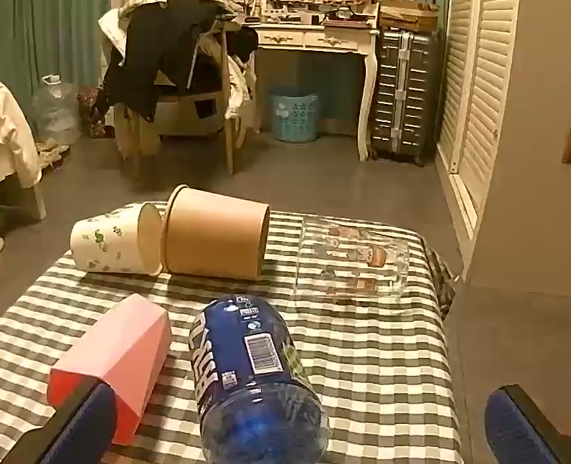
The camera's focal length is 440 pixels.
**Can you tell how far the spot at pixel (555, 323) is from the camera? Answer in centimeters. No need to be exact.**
Approximately 115 centimeters

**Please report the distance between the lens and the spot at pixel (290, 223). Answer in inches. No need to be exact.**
Approximately 21 inches

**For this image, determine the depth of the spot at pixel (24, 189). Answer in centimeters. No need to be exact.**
Approximately 158 centimeters

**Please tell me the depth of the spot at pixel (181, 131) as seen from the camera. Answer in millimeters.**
Approximately 2452 millimeters

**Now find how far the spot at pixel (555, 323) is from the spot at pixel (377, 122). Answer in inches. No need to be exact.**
Approximately 58 inches

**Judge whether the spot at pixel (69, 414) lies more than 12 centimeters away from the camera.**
No

